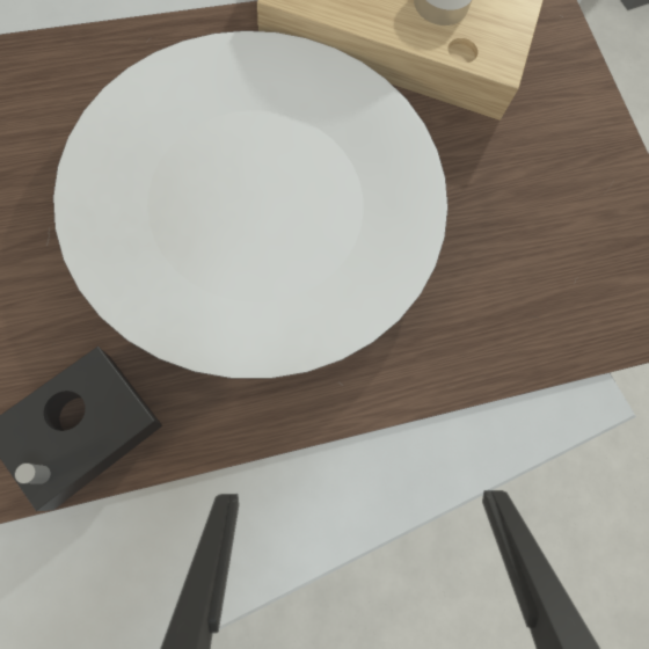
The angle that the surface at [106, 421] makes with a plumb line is 90°.
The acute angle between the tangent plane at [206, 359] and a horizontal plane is 20°.
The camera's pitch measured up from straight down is 18°.
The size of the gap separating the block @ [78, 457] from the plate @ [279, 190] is 1.4 centimeters.
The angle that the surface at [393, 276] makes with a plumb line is 70°.
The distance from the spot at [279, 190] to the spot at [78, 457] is 21.7 centimeters.
